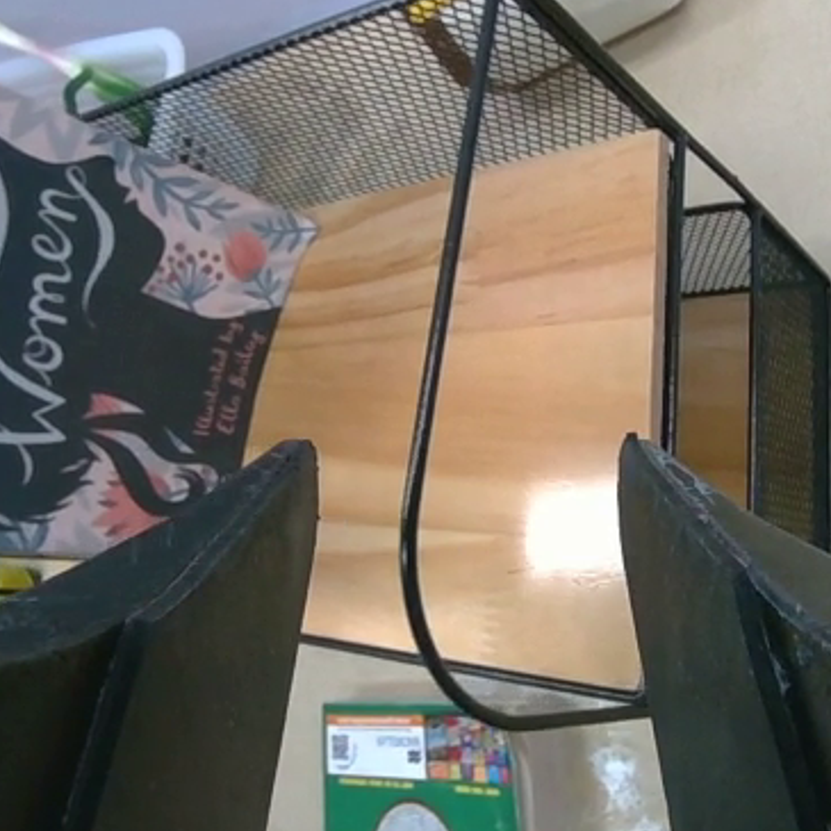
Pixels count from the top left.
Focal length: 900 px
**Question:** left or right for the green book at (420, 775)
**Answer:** left

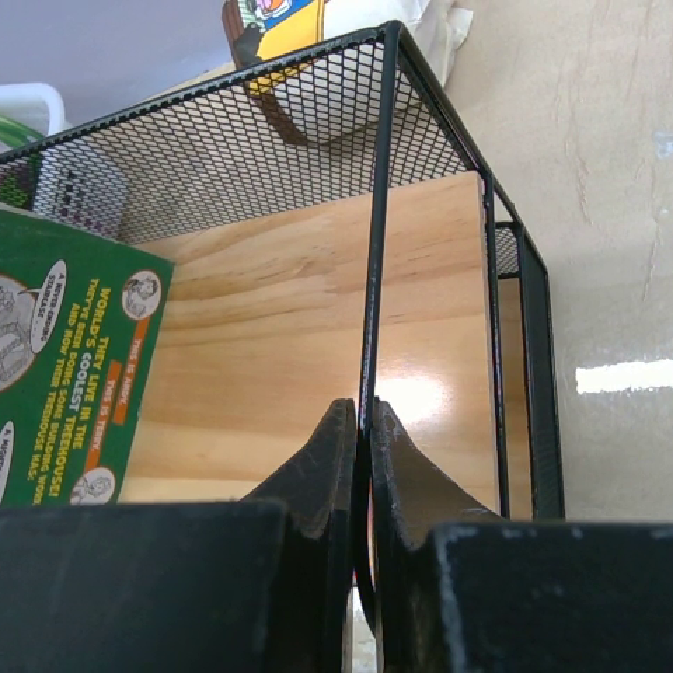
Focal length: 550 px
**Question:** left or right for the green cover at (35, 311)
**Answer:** left

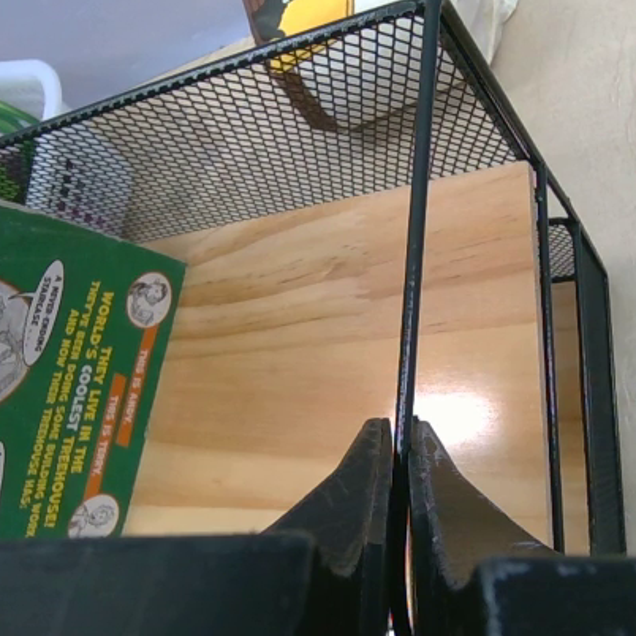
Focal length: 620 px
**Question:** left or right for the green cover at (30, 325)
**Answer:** left

